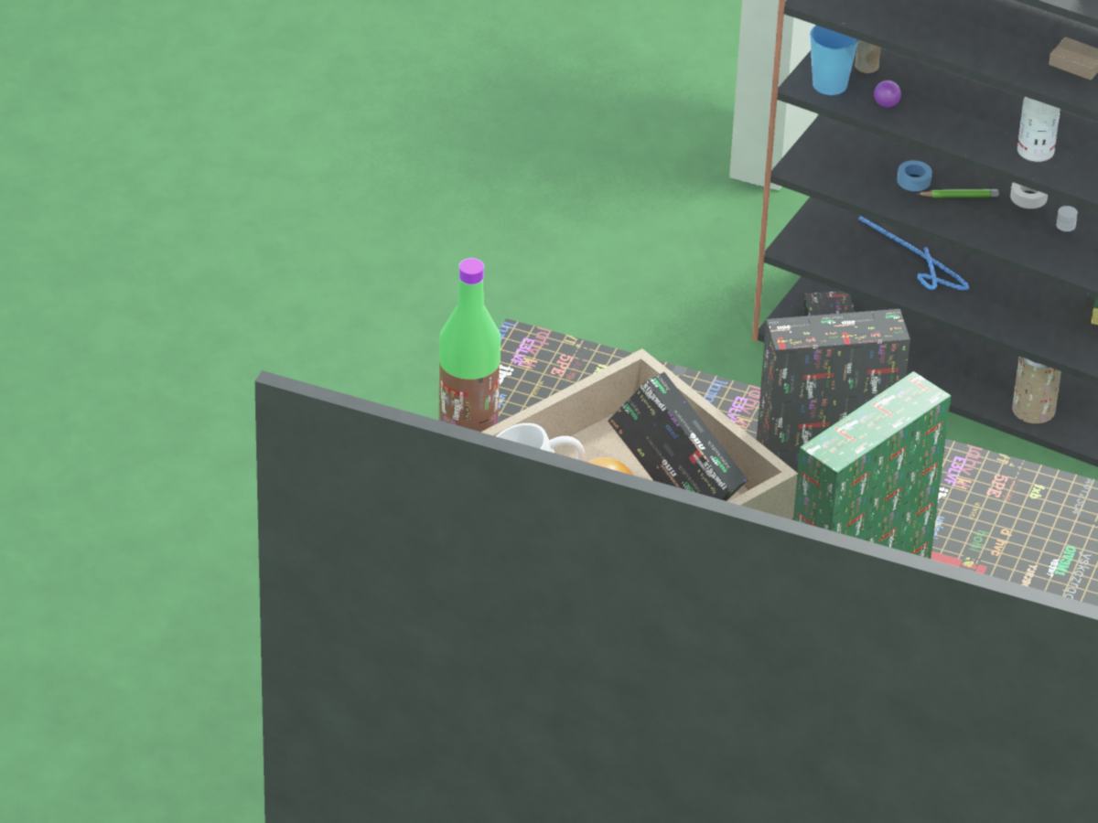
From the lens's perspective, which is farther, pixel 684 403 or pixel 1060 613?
pixel 684 403

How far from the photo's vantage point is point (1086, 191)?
20.200 ft

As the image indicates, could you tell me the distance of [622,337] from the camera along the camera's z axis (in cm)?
663.3

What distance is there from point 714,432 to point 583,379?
0.181 meters

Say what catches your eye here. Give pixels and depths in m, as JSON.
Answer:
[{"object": "bottle", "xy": [469, 357], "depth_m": 5.235}]

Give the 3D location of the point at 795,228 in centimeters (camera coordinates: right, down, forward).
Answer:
(38.4, -28.6, 657.8)

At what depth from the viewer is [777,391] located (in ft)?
17.251

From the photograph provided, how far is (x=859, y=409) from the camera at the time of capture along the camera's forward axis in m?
5.038

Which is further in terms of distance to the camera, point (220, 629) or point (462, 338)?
point (220, 629)

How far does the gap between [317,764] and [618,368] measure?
26.69 inches

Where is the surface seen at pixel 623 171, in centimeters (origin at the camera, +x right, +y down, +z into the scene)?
(12.3, -39.5, 695.1)

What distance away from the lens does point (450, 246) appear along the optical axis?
22.282ft

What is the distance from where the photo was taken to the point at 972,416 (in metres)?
6.505

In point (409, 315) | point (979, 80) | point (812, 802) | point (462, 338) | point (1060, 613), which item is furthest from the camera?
point (409, 315)

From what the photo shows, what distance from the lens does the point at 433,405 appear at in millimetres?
6500

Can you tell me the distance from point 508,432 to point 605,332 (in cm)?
138.6

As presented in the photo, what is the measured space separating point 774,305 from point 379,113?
800mm

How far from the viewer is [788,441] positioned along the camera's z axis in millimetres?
5317
